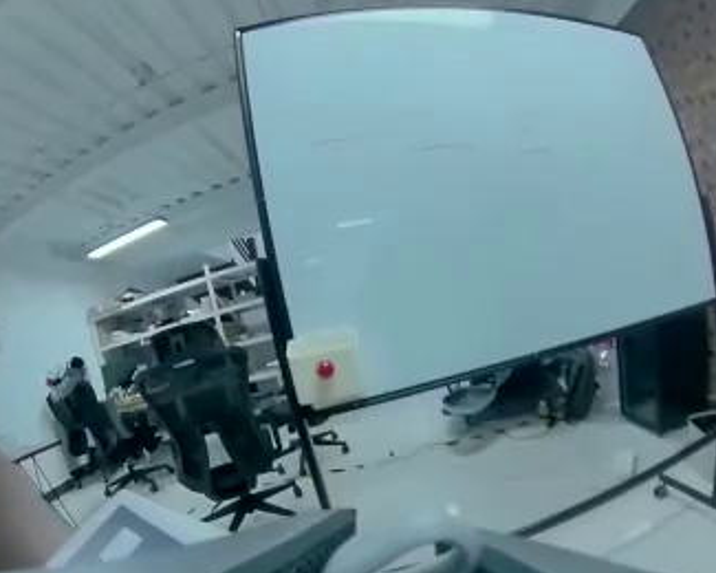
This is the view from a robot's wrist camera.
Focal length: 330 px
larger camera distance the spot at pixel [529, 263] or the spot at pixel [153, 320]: The spot at pixel [153, 320]
